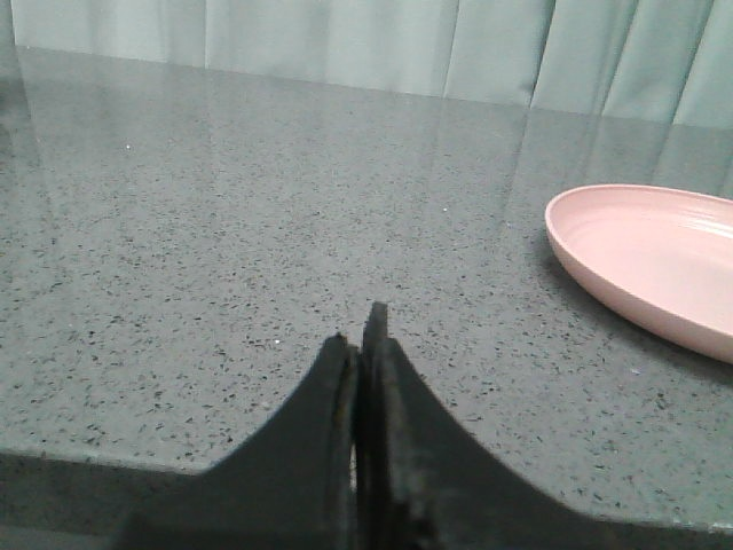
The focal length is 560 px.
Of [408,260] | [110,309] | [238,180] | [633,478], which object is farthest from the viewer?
[238,180]

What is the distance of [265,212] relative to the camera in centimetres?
36.2

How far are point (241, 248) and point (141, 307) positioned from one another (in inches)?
2.89

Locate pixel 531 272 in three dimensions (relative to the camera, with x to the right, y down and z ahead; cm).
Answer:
(9.5, 1.3, 32.4)

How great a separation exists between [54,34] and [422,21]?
1.573 ft

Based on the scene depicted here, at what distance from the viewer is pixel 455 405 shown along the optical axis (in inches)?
8.65

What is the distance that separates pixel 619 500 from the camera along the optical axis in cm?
18.8

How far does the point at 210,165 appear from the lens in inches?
16.85

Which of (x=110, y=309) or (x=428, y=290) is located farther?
(x=428, y=290)

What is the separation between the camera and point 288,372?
22.6cm

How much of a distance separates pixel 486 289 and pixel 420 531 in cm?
24.9

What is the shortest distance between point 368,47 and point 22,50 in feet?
1.45

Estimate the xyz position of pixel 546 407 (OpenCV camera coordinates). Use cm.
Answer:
(7.1, 6.3, 22.4)

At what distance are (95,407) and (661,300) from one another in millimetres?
272

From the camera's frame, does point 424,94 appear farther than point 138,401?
Yes

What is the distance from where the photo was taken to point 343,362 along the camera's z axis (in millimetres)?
106

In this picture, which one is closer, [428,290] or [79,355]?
[79,355]

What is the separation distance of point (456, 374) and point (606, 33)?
623 millimetres

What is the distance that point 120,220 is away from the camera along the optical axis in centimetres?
33.1

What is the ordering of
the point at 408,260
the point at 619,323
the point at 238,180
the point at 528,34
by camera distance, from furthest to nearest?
the point at 528,34 > the point at 238,180 > the point at 408,260 > the point at 619,323

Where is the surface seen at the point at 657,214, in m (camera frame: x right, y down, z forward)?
(0.202, -0.024, 0.394)

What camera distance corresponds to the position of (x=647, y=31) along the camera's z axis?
0.70 m

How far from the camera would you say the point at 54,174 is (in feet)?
1.25
